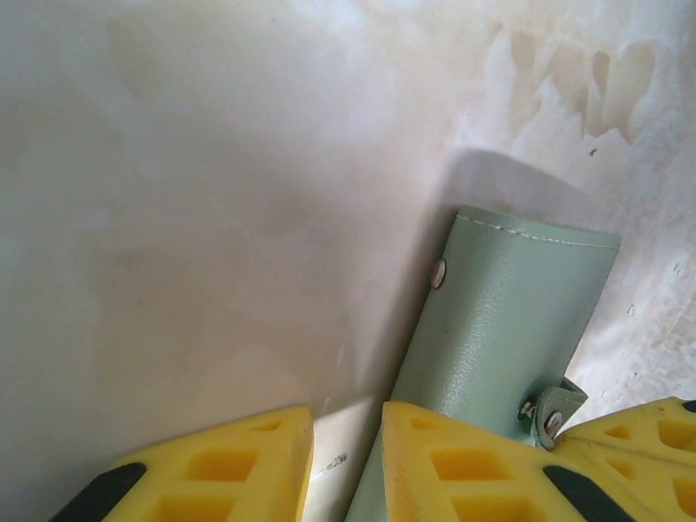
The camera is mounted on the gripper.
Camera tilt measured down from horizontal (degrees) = 46
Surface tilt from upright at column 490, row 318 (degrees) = 78
